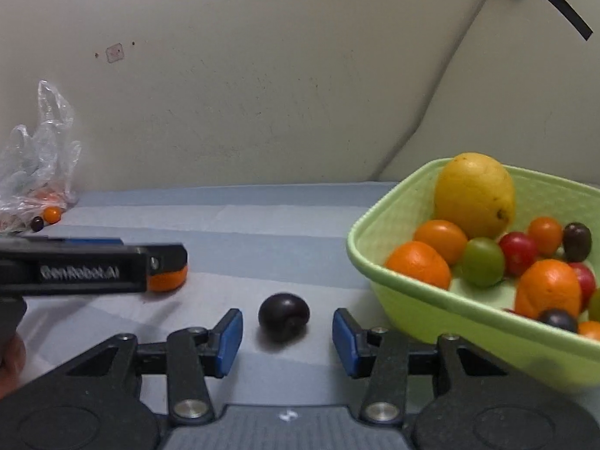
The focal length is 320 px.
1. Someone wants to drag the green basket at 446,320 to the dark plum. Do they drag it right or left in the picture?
Left
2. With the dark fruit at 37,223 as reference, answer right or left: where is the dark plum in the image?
Right
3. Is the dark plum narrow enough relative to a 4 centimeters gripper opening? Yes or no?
Yes
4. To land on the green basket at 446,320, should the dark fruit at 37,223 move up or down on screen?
Down
